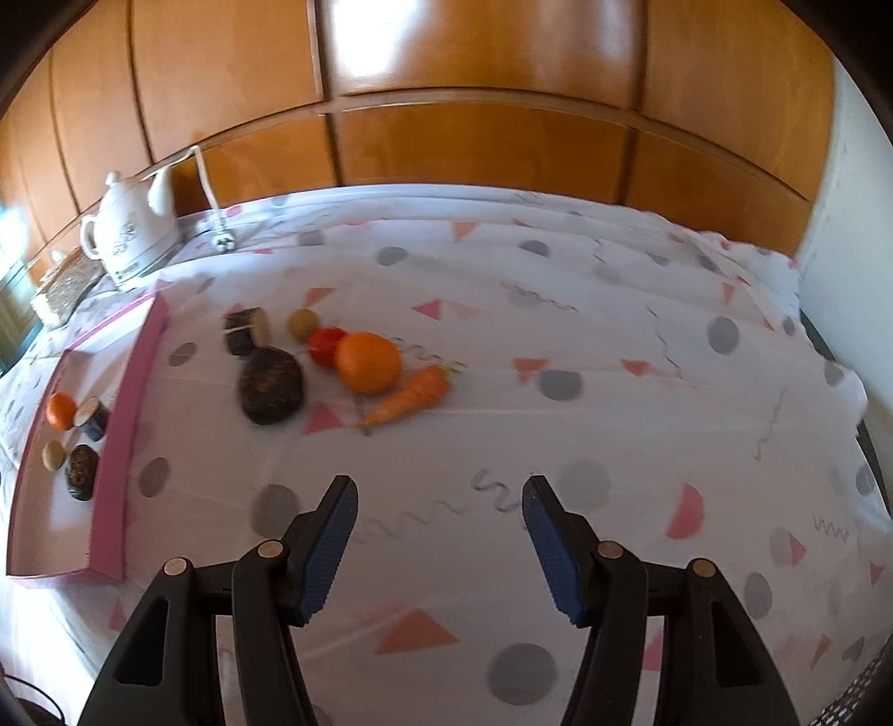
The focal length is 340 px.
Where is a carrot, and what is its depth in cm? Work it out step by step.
Pixel: (411, 395)
Edge pixels: (372, 410), (448, 379)
Size in the image = sqrt((448 - 372)^2 + (410 - 379)^2) = 82 px
Physical size: about 4.8 cm
Distance from the camera = focal length * physical size / size in the image = 340 * 4.8 / 82 = 19.9 cm
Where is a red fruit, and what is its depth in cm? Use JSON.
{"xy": [325, 345], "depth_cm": 21.8}
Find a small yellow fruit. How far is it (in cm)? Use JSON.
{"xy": [303, 324], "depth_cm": 23.6}
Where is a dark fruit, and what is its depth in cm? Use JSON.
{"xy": [272, 384], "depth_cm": 19.2}
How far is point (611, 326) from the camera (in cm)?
25.5
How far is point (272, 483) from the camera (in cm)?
17.3
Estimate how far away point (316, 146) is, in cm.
36.4
